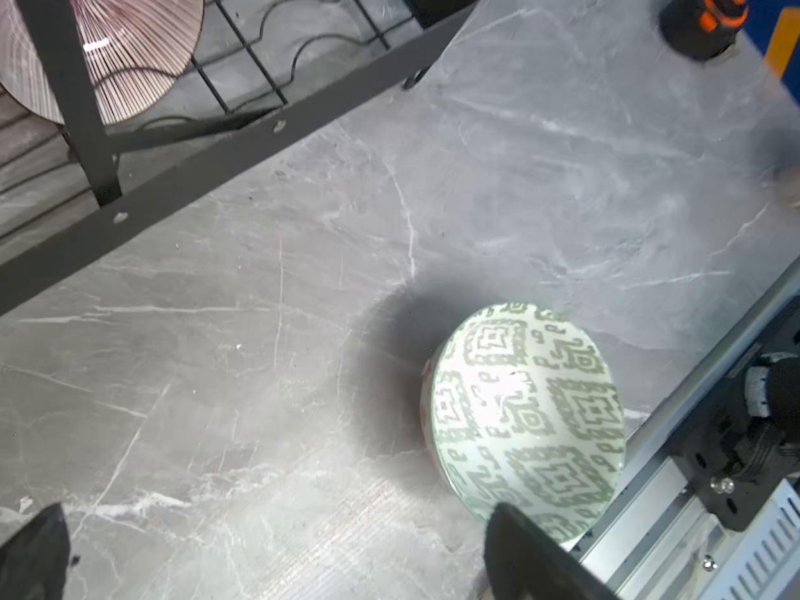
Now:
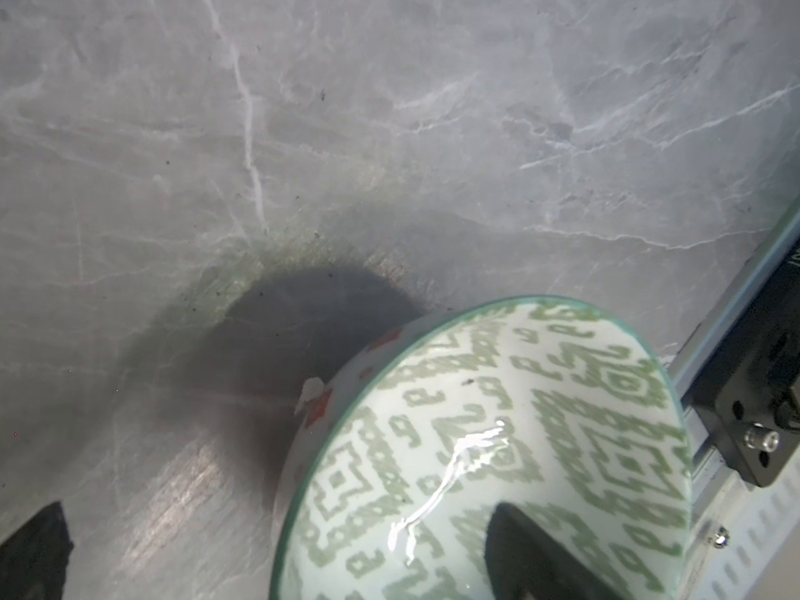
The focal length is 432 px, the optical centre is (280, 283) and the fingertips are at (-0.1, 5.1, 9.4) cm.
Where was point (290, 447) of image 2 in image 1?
[418, 392]
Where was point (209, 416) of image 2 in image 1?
[382, 363]
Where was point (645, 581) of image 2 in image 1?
[607, 468]
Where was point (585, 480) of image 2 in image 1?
[576, 427]
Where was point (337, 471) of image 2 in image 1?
[443, 401]
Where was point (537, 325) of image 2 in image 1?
[540, 324]
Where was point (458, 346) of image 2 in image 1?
[506, 347]
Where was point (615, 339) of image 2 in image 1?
[575, 334]
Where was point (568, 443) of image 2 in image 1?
[567, 408]
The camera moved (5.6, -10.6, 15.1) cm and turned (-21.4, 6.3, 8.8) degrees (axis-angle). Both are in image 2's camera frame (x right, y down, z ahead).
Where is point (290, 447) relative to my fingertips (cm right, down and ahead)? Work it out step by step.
Same point in image 1: (418, 392)
Lens distortion: small
Corrected for the turn = (418, 392) rotated by (21.4, -6.3, -8.8) degrees = (367, 210)
Shift in y = 210 − 447 = -237 px
Pixels from centre = 210 − 283 = -73 px
Depth = (focal length × move down − pixels from centre × move ahead) ÷ shift = (432 × (-10.6) − (-73) × 15.1) ÷ (-237) = (-4579.2 − (-1102.3)) ÷ (-237) = -3476.9 ÷ (-237) = 14.7 cm
Right of the camera ≈ 0.3 cm
Down from the camera ≈ 5.2 cm
From the fingertips = (right, down, depth) − fingertips = (0.3, 5.2, 14.7) − (-0.1, 5.1, 9.4) = (0.4, 0.1, 5.3) cm
Would the fingertips close on that exact spot? no
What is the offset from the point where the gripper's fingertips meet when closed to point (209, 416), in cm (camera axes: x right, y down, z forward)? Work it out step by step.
Same point in image 1: (382, 363)
Lens distortion: small
Corrected for the turn = (382, 363) rotated by (21.4, -6.3, -8.8) degrees = (332, 187)
Shift in y = 187 − 416 = -229 px
Pixels from centre = 187 − 283 = -96 px
Depth = (focal length × move down − pixels from centre × move ahead) ÷ shift = (432 × (-10.6) − (-96) × 15.1) ÷ (-229) = (-4579.2 − (-1449.6)) ÷ (-229) = -3129.6 ÷ (-229) = 13.7 cm
Right of the camera ≈ -2.2 cm
Down from the camera ≈ 3.9 cm
From the fingertips = (right, down, depth) − fingertips = (-2.2, 3.9, 13.7) − (-0.1, 5.1, 9.4) = (-2.1, -1.2, 4.3) cm
Would the fingertips close on that exact spot? no
